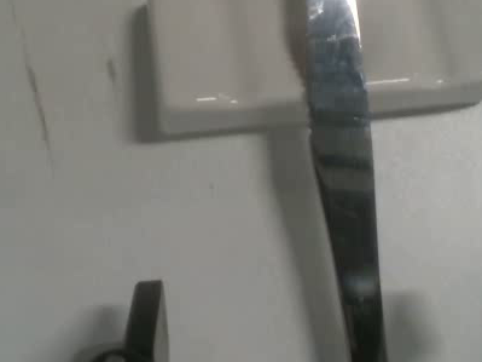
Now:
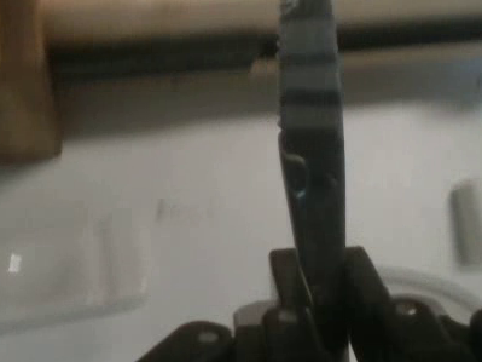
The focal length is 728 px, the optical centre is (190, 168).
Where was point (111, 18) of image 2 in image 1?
out of view
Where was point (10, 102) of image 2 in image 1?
out of view
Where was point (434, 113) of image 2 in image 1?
out of view
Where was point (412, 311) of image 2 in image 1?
on the gripper
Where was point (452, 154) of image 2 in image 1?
out of view
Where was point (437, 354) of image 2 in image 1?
on the gripper
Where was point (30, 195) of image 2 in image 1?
out of view
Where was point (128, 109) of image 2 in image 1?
out of view
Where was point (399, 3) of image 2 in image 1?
out of view
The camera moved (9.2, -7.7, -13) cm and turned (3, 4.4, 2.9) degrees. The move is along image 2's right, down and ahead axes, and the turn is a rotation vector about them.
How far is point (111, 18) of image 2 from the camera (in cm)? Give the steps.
Same point in image 1: out of view, so can't triangulate
Depth by eye ≈ 29.7 cm
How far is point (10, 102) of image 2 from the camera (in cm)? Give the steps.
Same point in image 1: out of view, so can't triangulate
Depth by eye ≈ 27.6 cm
